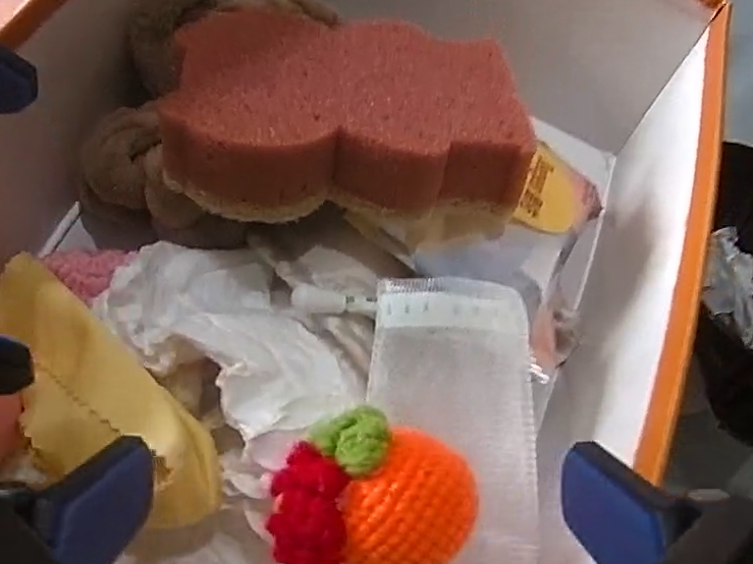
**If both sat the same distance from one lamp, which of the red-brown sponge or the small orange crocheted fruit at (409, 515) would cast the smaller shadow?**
the small orange crocheted fruit

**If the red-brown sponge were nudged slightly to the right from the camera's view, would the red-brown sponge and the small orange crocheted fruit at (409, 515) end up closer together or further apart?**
closer together

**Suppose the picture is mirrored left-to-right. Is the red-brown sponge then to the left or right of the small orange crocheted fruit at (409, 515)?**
right

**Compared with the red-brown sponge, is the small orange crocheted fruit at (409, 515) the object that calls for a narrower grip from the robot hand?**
yes

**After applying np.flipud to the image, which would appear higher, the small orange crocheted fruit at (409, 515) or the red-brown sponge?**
the small orange crocheted fruit

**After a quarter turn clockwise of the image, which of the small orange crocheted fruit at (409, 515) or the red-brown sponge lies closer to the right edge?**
the red-brown sponge

